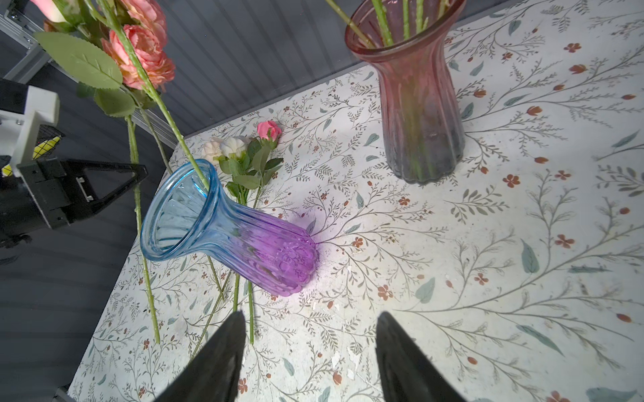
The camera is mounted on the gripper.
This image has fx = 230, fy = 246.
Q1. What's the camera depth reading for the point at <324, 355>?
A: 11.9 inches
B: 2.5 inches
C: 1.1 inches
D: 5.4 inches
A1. A

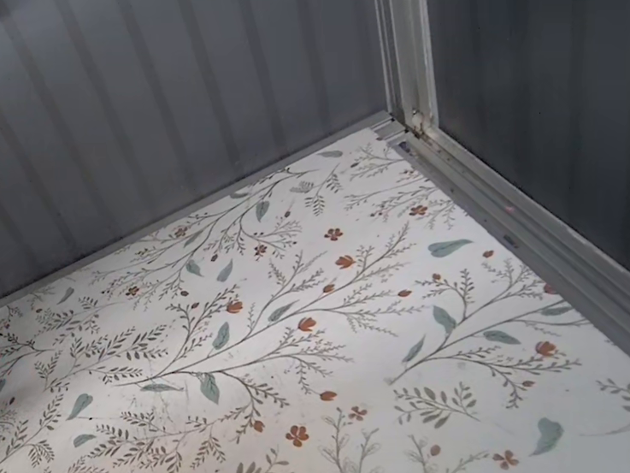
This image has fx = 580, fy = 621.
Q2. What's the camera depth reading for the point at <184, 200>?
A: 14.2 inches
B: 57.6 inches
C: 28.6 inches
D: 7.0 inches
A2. C

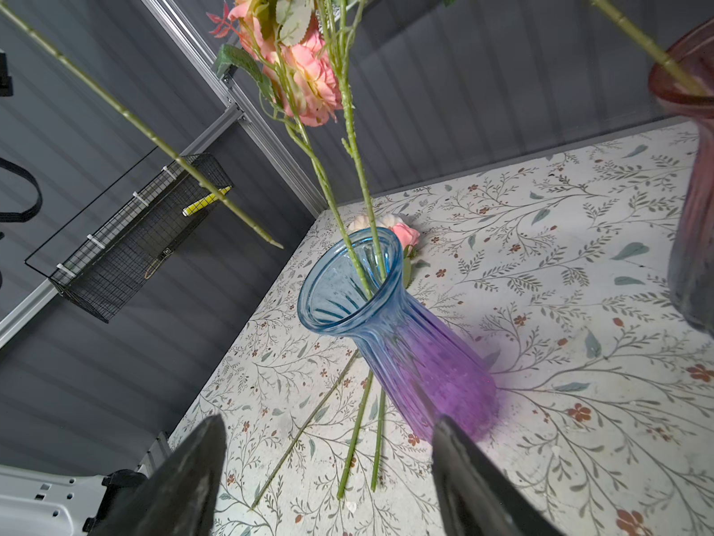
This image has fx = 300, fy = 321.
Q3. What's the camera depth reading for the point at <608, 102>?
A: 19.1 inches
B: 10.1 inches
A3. A

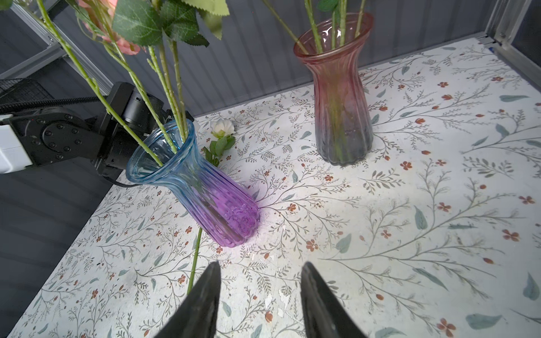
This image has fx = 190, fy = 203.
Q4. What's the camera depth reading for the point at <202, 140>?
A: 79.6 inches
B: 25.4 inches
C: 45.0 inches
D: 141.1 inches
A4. B

